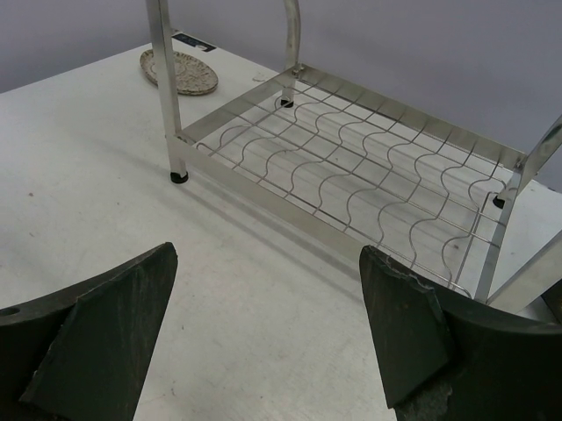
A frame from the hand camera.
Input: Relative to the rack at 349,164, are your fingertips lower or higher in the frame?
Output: lower
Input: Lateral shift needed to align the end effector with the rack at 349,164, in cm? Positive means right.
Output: 10.7
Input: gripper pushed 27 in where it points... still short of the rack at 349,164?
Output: no
